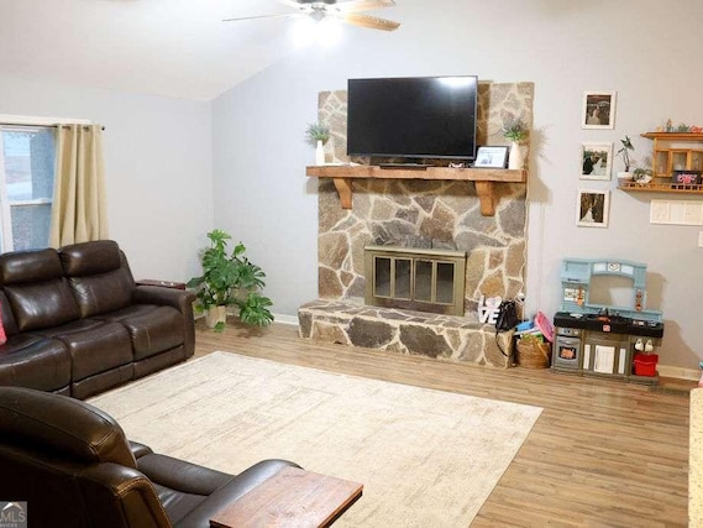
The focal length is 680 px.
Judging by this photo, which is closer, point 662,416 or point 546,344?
point 662,416

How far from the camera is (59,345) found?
458cm

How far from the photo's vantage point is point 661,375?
5.49m

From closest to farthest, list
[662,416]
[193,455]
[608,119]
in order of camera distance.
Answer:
[193,455] < [662,416] < [608,119]

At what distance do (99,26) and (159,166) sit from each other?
1791 millimetres

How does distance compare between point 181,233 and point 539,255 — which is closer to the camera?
point 539,255

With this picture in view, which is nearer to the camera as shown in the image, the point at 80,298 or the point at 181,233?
the point at 80,298

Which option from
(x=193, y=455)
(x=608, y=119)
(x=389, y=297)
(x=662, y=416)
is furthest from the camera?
(x=389, y=297)

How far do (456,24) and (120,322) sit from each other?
12.2 feet

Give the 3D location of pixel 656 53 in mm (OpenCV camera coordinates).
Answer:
(2342, -1612, 5247)

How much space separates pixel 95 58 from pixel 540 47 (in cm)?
360

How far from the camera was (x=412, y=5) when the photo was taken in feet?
19.7

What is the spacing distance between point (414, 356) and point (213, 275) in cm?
212

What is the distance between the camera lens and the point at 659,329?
518 cm

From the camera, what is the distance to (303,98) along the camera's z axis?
6639 mm

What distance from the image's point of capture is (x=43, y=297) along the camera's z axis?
509 cm

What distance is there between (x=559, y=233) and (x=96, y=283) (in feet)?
12.7

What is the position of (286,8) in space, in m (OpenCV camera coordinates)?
(-0.53, -2.08, 5.53)

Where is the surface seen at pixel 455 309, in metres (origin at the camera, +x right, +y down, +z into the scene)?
(0.94, 0.41, 6.16)

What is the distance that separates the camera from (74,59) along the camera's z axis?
5291mm

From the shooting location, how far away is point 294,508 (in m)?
2.09

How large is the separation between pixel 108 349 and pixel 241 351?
4.54 feet

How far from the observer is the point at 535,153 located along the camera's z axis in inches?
227
